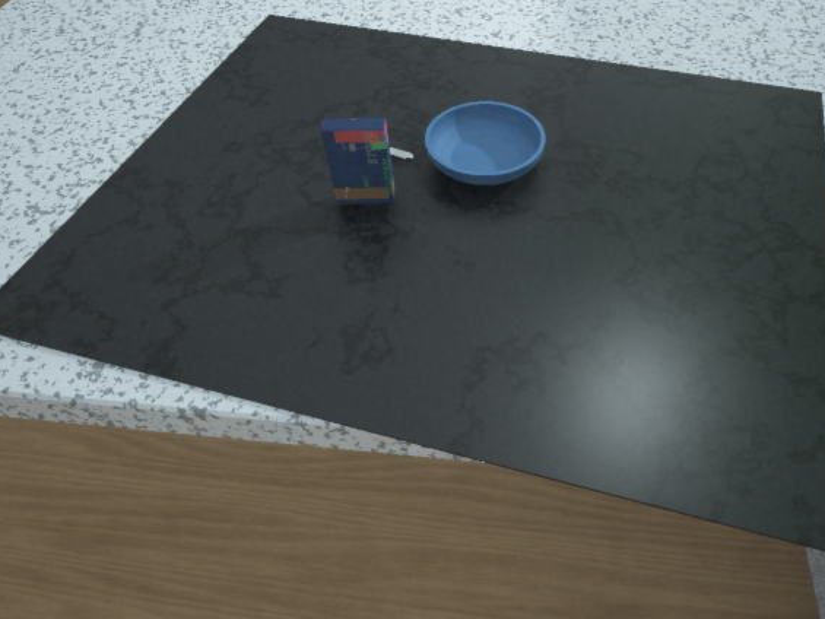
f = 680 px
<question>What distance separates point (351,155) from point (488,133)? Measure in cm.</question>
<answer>about 11.8 cm</answer>
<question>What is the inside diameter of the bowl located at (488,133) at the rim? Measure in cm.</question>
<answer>about 7.7 cm</answer>
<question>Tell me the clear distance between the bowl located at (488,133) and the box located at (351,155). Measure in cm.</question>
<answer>about 2.8 cm</answer>
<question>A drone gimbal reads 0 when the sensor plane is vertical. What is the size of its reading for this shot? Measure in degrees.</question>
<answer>about 51°</answer>
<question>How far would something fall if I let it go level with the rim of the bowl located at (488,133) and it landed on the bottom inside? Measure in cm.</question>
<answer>about 1.8 cm</answer>
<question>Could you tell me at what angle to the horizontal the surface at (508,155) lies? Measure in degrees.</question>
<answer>about 0°</answer>
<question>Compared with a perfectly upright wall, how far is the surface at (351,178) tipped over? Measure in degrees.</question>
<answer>about 0°</answer>
